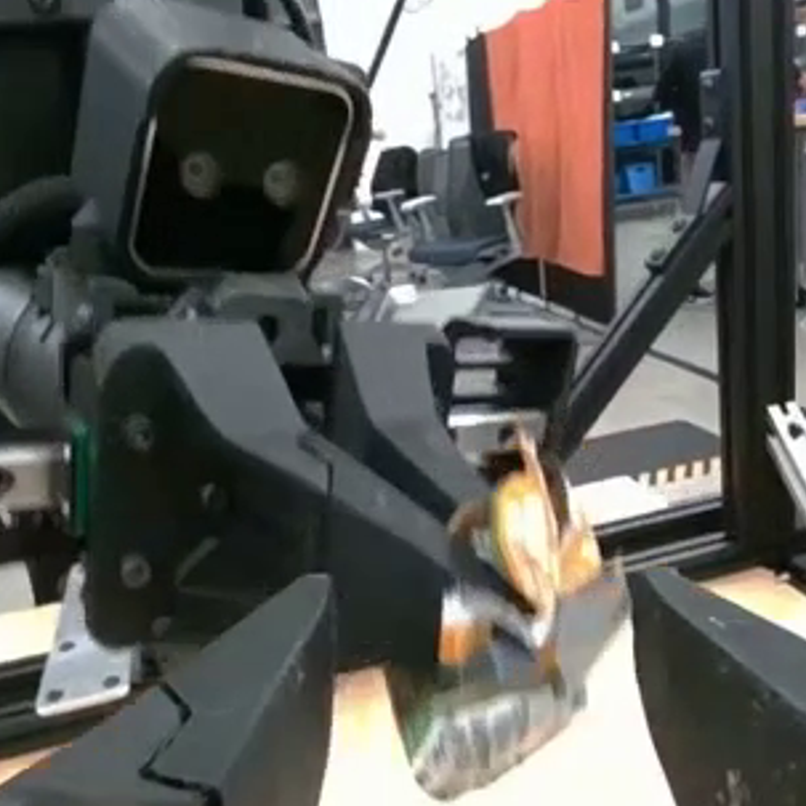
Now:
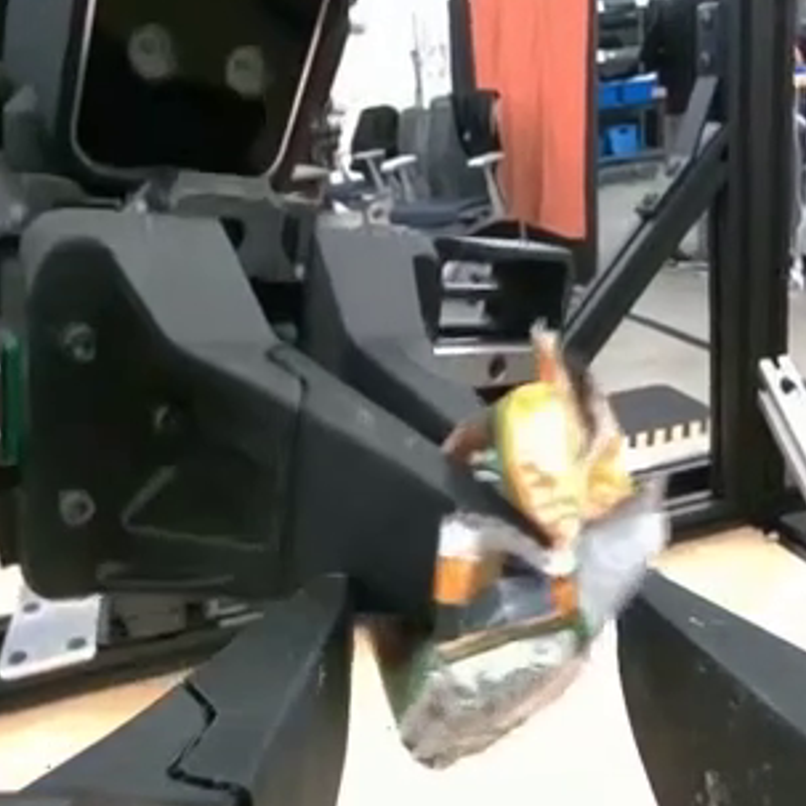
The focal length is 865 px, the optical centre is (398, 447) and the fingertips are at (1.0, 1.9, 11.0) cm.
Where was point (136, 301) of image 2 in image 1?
[188, 398]
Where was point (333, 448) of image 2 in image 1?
[355, 528]
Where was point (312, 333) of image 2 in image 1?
[337, 418]
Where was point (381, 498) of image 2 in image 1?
[394, 570]
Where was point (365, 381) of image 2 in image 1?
[383, 464]
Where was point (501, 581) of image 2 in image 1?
[493, 643]
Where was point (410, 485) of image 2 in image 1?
[419, 561]
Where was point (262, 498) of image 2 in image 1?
[293, 567]
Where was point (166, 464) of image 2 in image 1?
[209, 535]
